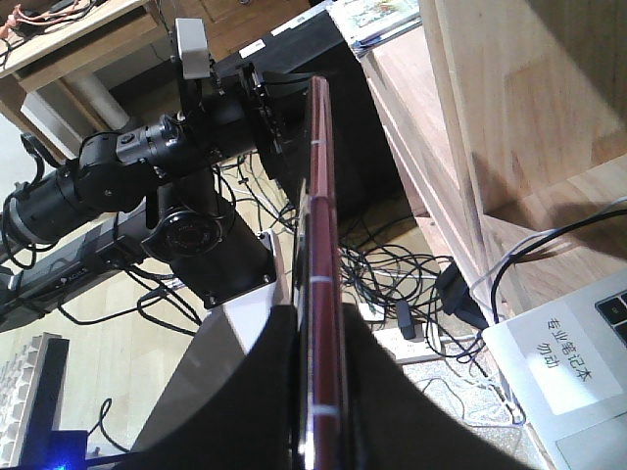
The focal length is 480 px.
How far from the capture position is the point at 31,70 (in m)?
1.78

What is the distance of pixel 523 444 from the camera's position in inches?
41.85

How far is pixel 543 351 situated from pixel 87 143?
410 millimetres

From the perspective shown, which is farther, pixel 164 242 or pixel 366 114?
pixel 366 114

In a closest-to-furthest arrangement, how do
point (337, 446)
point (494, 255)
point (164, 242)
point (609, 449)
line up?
1. point (337, 446)
2. point (609, 449)
3. point (164, 242)
4. point (494, 255)

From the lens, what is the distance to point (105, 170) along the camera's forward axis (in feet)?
1.30

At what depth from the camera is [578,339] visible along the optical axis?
0.39m

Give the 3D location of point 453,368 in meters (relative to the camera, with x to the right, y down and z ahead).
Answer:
(0.338, 0.371, 1.207)

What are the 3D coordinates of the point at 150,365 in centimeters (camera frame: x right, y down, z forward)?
(-49.2, 44.1, 146.3)

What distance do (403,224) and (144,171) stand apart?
4.052ft

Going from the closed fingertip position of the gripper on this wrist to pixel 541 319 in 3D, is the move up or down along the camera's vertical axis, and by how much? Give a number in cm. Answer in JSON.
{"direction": "down", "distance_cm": 5.5}

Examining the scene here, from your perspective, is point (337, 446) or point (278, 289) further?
point (278, 289)

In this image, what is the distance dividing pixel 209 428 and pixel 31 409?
569mm

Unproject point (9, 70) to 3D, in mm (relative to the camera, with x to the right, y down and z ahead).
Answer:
(-1080, -523, 1735)

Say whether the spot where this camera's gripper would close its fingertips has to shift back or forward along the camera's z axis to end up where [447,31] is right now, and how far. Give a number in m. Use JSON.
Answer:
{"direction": "forward", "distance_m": 0.232}

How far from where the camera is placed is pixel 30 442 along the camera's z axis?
0.50 metres

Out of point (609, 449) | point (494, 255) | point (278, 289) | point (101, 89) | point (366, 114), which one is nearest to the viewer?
point (609, 449)

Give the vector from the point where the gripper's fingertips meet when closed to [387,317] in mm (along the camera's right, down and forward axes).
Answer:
(198, 245, 1224)

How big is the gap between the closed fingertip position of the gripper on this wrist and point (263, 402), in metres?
0.05

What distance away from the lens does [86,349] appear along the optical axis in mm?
1572

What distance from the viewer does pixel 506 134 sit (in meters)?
0.42

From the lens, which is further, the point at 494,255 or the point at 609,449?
the point at 494,255

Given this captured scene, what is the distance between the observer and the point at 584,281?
43.0 centimetres

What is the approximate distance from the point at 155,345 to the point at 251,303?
3.573 feet

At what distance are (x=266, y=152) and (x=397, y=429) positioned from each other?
0.35m

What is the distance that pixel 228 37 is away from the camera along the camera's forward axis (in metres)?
1.77

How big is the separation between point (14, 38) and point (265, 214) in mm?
1153
